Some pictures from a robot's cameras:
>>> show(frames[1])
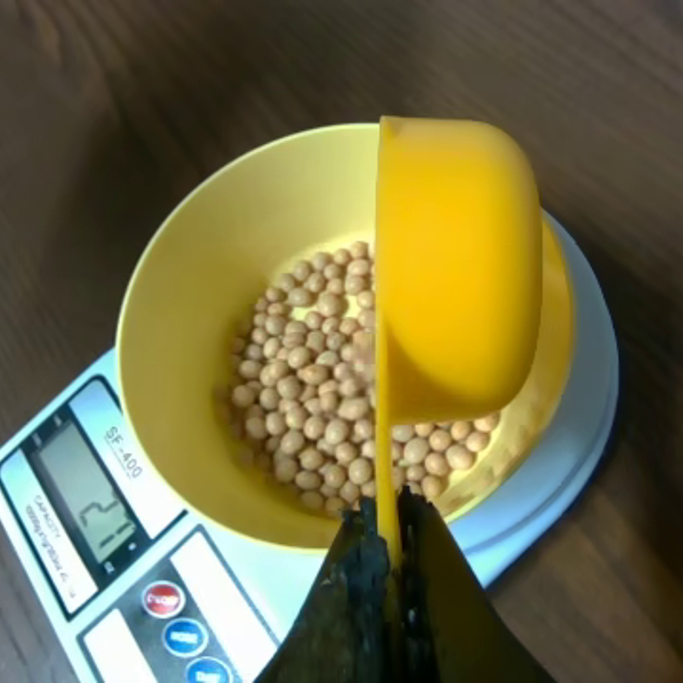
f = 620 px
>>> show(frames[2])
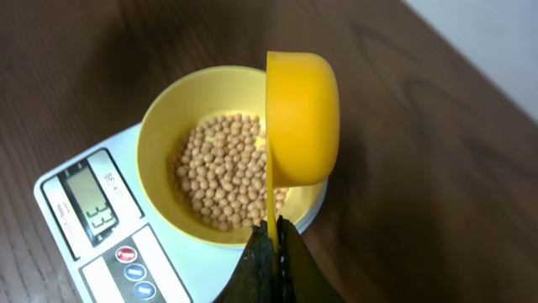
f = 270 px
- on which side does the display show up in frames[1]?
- Left
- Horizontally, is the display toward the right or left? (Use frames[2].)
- Left
